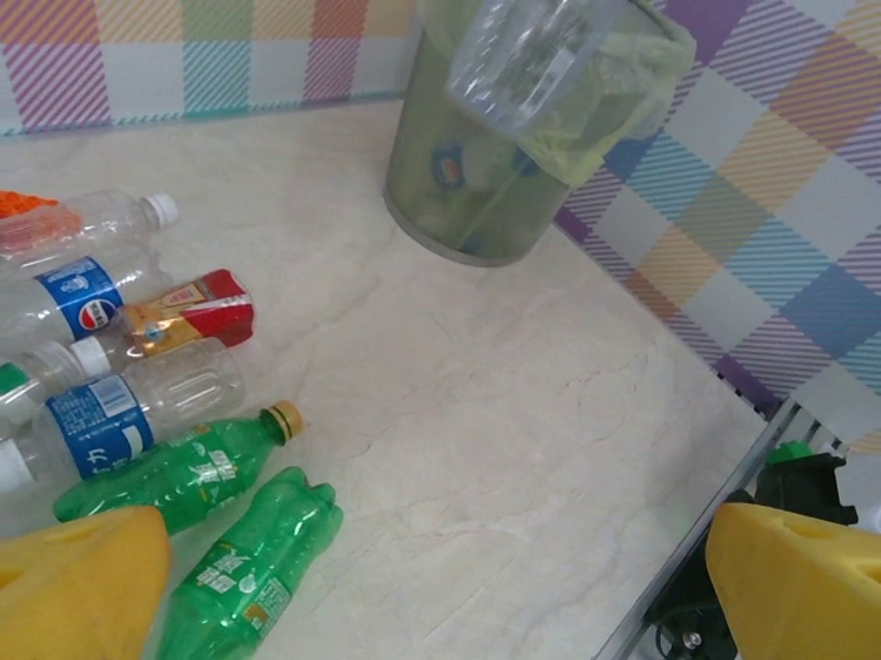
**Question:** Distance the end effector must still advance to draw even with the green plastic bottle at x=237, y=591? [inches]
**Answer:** 6

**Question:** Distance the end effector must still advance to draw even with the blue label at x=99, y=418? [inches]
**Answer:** 8

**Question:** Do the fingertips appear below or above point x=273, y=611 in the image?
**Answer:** above

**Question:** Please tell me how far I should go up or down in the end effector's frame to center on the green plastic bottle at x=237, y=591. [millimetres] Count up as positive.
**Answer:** -196

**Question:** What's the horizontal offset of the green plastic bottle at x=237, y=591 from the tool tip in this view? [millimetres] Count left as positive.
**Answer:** 112

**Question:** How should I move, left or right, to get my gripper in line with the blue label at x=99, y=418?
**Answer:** left

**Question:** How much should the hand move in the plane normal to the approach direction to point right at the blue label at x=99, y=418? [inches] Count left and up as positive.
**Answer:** (8, -5)

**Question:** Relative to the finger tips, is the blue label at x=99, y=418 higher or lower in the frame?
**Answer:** higher

